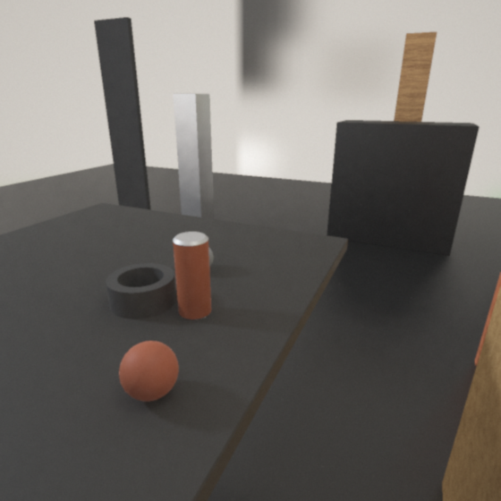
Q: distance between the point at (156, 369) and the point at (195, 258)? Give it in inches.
7.3

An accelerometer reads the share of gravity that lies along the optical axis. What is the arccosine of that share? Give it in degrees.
68

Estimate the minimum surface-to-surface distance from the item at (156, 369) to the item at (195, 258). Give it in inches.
4.7

